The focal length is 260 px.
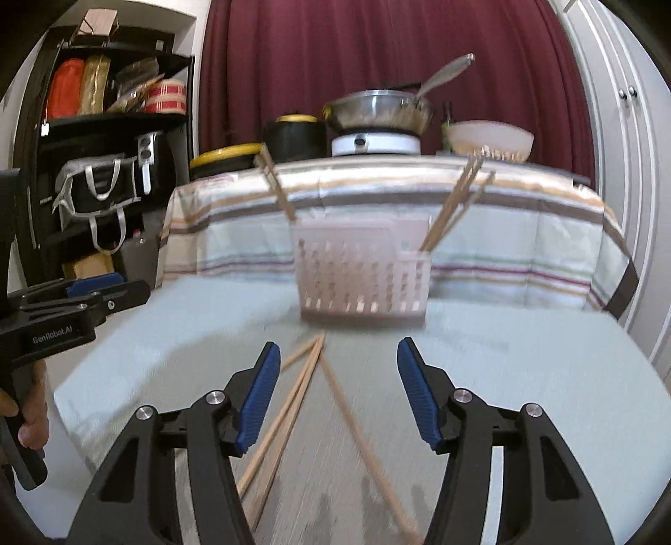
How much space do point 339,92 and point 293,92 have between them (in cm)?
21.5

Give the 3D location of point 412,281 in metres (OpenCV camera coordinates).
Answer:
(0.094, -0.001, 0.319)

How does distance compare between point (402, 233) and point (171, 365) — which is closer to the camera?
point (171, 365)

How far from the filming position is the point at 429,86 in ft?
1.346

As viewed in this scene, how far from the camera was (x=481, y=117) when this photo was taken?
0.727 m

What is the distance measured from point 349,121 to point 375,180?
231 mm

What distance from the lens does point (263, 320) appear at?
38.1 centimetres

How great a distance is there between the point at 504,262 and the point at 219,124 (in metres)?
1.312

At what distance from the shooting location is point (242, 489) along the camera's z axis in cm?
13.8

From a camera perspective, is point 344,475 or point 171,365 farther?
point 171,365

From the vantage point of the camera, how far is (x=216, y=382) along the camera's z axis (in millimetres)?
254

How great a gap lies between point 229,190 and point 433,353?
609mm

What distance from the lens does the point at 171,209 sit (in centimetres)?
73.6

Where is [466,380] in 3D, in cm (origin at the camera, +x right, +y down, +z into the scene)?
(13.8, 10.6, 23.7)

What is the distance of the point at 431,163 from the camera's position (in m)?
0.485

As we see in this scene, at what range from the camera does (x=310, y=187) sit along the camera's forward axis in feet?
1.710

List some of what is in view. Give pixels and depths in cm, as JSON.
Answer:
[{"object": "pink slotted caddy", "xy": [363, 273], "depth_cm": 32.3}, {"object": "bench", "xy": [524, 377], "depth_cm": 21.9}]
